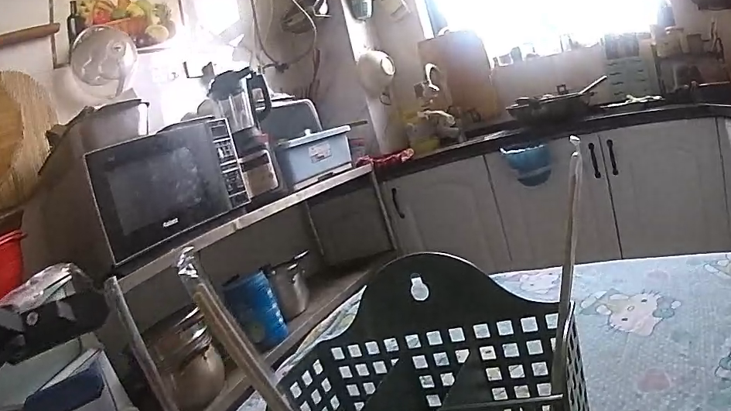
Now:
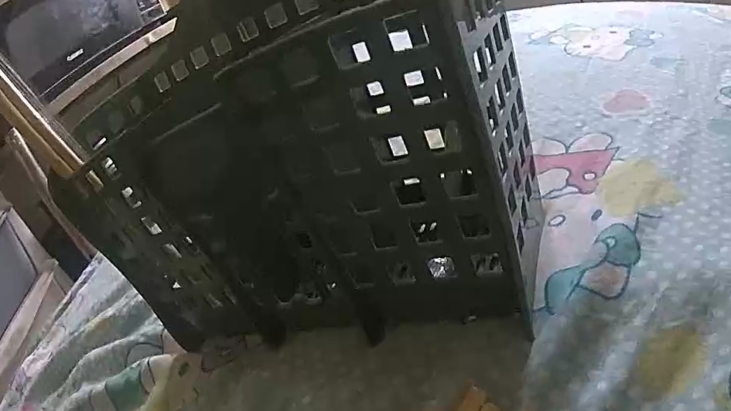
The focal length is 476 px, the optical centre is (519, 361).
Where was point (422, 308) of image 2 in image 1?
out of view
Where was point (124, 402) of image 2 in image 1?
out of view
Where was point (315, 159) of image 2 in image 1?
out of view
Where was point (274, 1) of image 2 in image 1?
[435, 329]
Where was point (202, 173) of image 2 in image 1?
out of view
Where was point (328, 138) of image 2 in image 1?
out of view
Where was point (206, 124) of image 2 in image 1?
out of view
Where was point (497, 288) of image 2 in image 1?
out of view
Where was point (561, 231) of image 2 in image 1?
out of view
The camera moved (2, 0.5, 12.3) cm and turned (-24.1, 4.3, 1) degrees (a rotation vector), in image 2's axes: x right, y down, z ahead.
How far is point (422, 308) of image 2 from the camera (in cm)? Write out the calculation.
Match in image 1: out of view, so can't triangulate
Estimated depth ≈ 15.9 cm
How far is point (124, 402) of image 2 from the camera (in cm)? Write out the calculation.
Match in image 1: out of view, so can't triangulate
Estimated depth ≈ 17.9 cm
